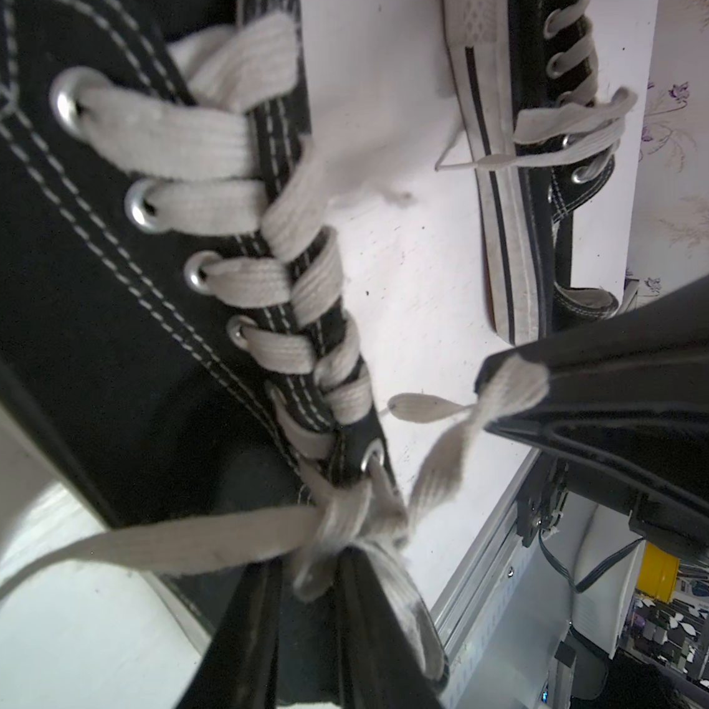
Question: After rotating the image 360 degrees, does the sneaker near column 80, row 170 appear to the left of the shoe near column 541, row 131?
[A] no
[B] yes
Answer: [B] yes

Question: Would `dist(the sneaker) > dist(the shoe)` evaluate to true, with dist measured from the camera?
[A] yes
[B] no
Answer: [B] no

Question: Which way would a fan aimed from the shoe at the sneaker push the air, left or right as seen by the camera?
[A] left
[B] right
Answer: [A] left

Question: Flicking between left and right images of a stereo camera here, which would appear to jump less: the shoe or the sneaker?
[A] the shoe
[B] the sneaker
Answer: [A] the shoe

